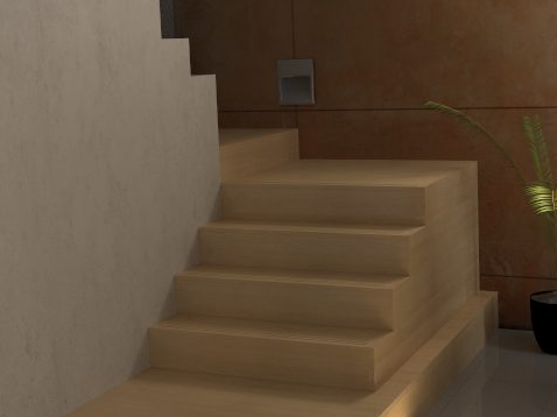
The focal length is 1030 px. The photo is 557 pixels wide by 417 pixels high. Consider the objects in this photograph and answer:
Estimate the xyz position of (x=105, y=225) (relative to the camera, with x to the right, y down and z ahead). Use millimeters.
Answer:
(-711, 69, 4241)

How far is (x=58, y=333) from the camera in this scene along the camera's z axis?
398cm

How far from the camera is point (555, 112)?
541cm

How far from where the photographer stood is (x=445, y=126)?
5.66 meters

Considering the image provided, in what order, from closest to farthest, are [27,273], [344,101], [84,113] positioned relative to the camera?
1. [27,273]
2. [84,113]
3. [344,101]

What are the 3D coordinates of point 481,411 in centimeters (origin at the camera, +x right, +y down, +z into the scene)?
(87, 87, 448)

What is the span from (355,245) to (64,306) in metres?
1.35

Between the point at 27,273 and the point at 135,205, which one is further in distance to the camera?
the point at 135,205

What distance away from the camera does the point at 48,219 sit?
12.8ft

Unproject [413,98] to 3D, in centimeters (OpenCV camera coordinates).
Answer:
(74, -61, 571)

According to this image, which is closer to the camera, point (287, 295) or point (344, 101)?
point (287, 295)

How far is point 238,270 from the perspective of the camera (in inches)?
189

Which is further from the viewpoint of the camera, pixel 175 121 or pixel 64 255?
pixel 175 121

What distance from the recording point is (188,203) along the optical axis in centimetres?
486

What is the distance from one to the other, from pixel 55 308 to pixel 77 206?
0.41 meters

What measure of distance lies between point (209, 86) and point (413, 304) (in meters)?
1.44

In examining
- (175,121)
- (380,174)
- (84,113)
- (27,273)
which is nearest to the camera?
(27,273)

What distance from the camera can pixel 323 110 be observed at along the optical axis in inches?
234

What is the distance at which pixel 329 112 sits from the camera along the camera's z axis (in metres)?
5.93

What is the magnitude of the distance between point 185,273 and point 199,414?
951 mm

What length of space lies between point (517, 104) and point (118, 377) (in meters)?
2.57

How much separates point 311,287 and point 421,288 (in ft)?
1.81

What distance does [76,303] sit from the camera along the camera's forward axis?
13.4 ft
